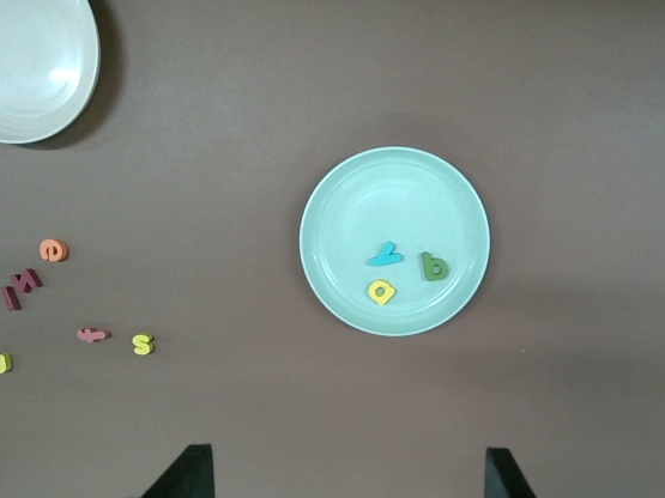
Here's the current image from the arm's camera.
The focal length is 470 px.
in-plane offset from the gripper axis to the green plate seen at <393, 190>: Right: 2.4 centimeters; up: 12.5 centimeters
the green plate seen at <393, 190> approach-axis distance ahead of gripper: 34.5 centimeters
